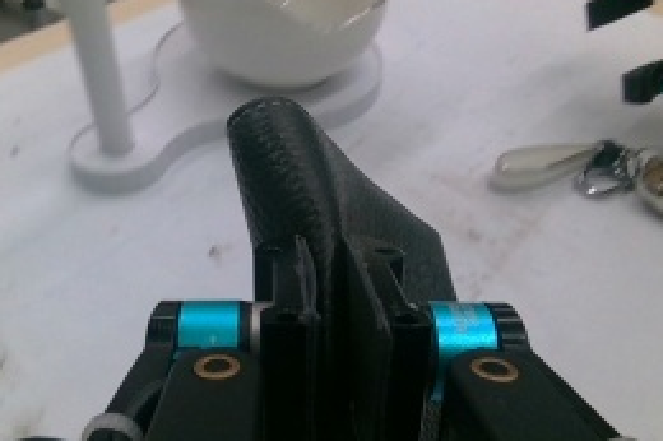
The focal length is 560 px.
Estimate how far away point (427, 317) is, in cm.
8.4
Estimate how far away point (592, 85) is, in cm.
42.1
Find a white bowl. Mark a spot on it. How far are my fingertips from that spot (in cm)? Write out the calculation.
Where the fingertips would meet: at (323, 314), depth ≈ 11.4 cm
White bowl: at (281, 26), depth ≈ 31.2 cm
Forward = object depth − fingertip depth = 31.2 − 11.4 = 19.8 cm
Right of the fingertips ≈ -0.6 cm
Down from the fingertips ≈ -14.9 cm
Total distance = √(forward² + right² + down²) = √(19.8² + (-0.6)² + (-14.9)²) = 24.8 cm
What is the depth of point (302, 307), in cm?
8.7
